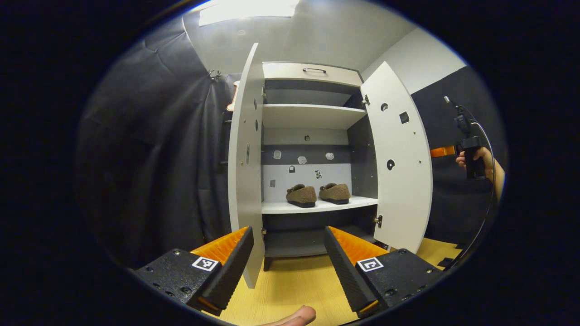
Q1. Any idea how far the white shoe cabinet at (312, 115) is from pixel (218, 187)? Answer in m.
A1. ~0.710 meters

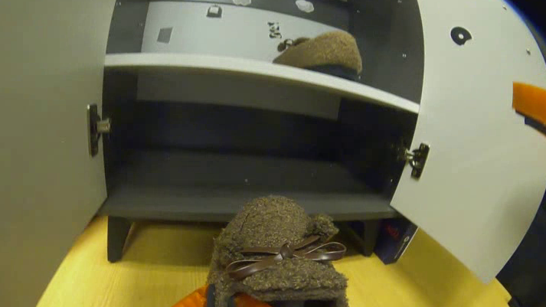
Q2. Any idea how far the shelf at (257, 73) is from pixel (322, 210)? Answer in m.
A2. ~0.221 meters

